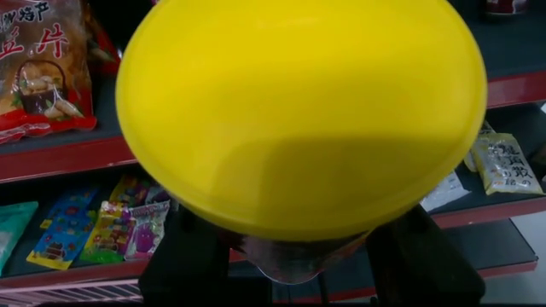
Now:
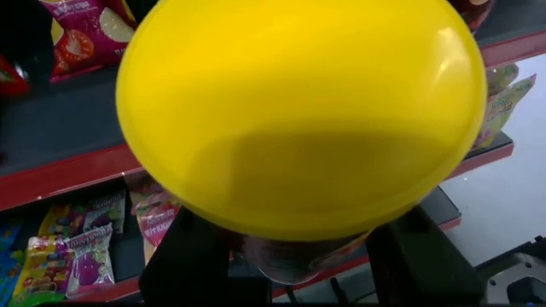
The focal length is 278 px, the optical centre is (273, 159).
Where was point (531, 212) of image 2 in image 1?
out of view
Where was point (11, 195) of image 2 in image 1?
[100, 157]
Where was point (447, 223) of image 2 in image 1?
[516, 266]
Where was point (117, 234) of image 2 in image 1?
[173, 211]
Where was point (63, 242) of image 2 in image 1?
[128, 210]
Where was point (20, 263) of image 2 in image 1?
[92, 222]
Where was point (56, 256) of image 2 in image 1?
[121, 221]
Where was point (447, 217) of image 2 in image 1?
[519, 259]
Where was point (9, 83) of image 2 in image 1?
[111, 62]
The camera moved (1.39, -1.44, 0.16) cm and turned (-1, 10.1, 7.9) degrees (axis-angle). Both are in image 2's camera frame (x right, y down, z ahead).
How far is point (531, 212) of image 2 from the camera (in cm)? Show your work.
Same point in image 1: out of view, so can't triangulate
Depth ≈ 125.8 cm
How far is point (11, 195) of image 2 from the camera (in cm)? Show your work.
Same point in image 1: (100, 157)
Lens distortion: small
Without the rotation = (100, 157) rotated by (1, -10.1, -7.9) degrees = (24, 182)
Disparity in x = 24 - 11 = 13 px
Pixels from centre = 24 - 273 = -249 px
Depth = (focal length * move right - pixels from centre * move ahead) / disparity = (278 * 1.39 - (-249) * 0.16) / 13 = (386.42 - (-39.84)) / 13 = 426.26 / 13 = 32.8 cm
